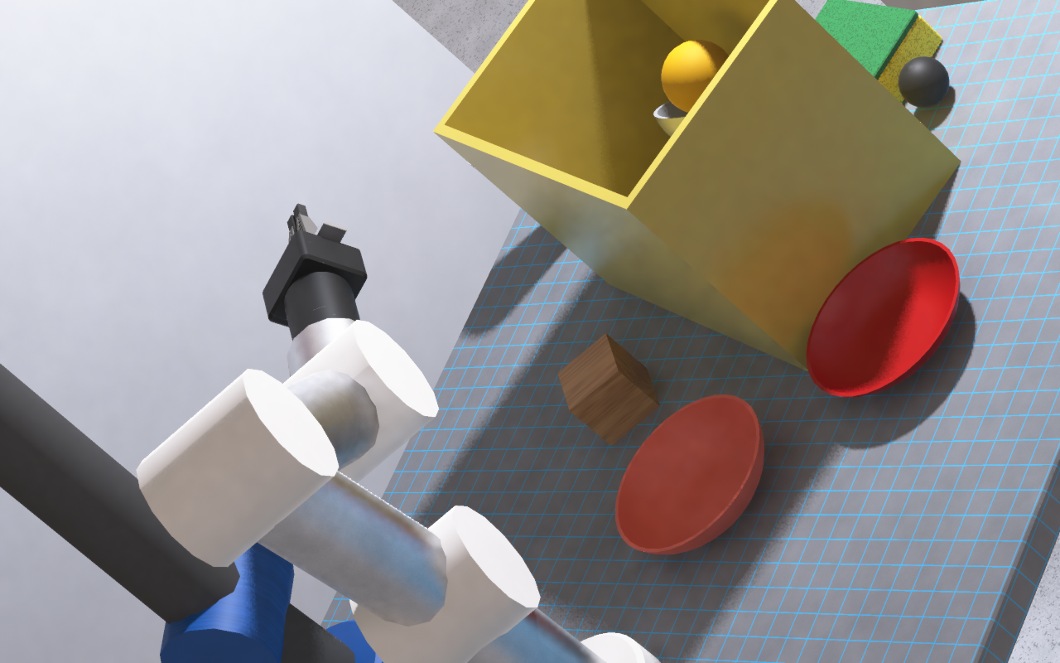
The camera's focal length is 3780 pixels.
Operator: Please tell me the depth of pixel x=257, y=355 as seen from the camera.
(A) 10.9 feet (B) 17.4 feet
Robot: A
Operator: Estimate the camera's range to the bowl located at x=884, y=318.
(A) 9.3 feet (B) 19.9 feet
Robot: A
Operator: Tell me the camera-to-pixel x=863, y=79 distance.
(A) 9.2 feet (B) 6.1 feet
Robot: A
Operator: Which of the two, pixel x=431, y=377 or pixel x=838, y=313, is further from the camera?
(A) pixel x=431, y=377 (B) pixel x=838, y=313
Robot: A
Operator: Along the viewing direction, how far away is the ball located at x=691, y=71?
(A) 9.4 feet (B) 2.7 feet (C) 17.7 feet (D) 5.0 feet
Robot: A
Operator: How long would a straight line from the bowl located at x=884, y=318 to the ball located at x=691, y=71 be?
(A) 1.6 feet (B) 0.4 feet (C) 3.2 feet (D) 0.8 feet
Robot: D
